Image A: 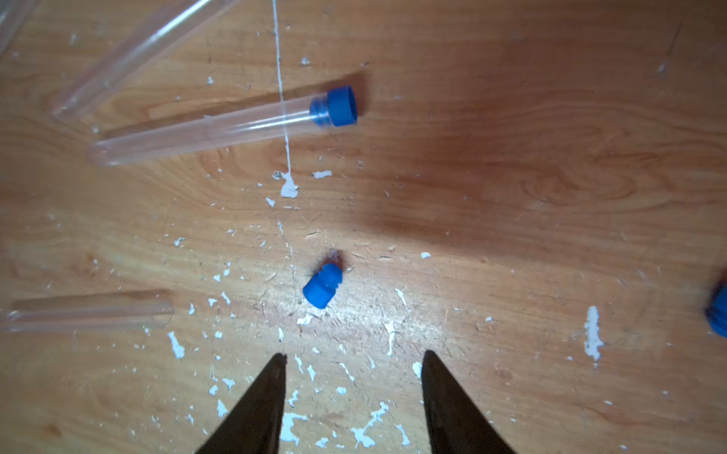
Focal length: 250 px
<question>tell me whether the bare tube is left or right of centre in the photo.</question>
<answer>Left</answer>
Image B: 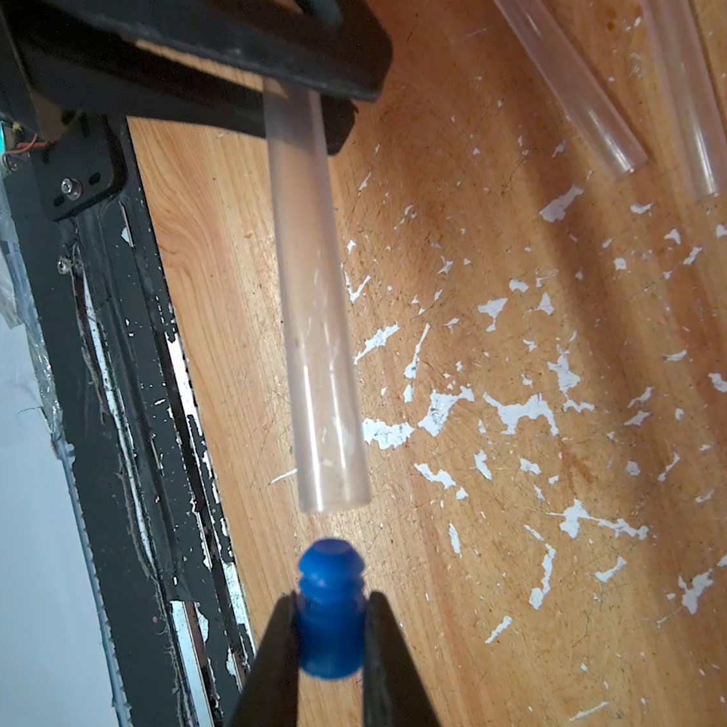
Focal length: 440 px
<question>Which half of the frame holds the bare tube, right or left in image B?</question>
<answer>Right</answer>
